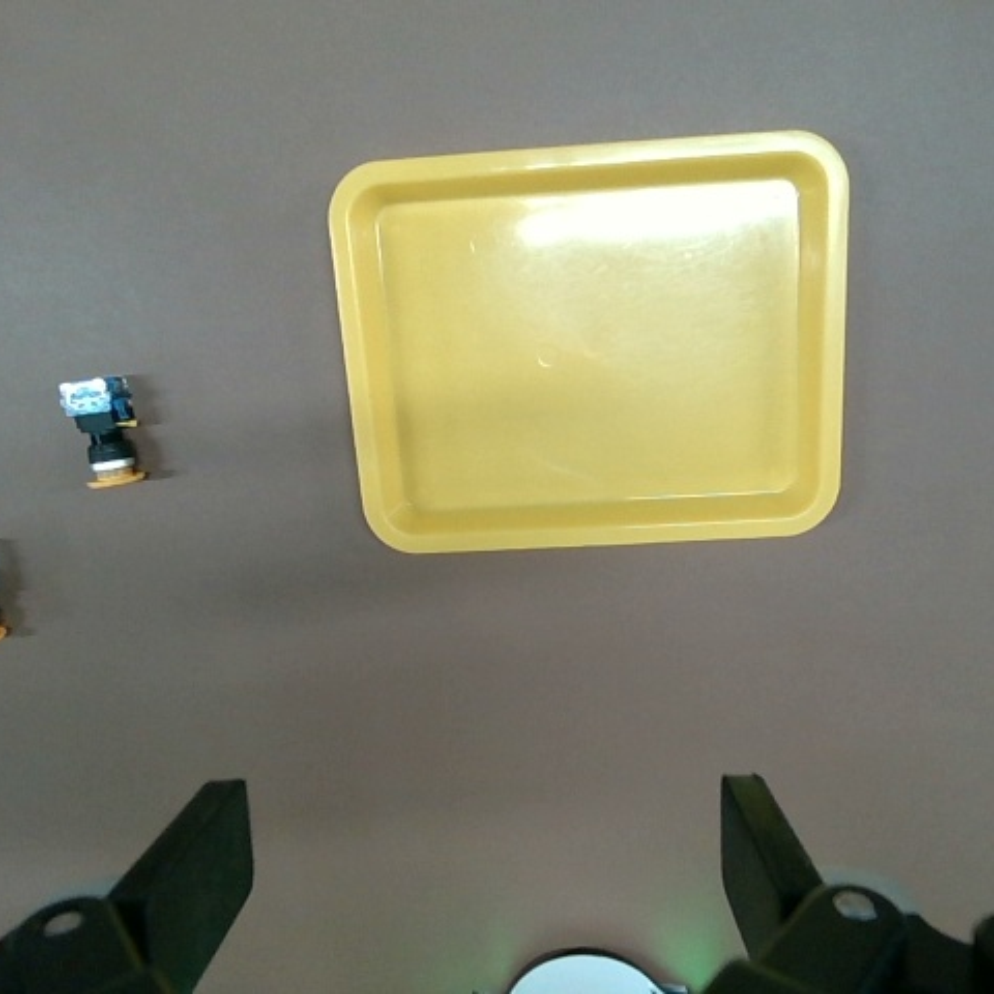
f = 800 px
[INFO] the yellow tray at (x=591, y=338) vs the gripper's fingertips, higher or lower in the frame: higher
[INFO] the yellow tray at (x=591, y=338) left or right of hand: right
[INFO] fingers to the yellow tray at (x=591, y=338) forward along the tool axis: 40.8 cm
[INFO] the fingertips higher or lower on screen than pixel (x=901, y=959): higher
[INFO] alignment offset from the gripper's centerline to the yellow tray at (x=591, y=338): right: 5.1 cm, up: 12.5 cm
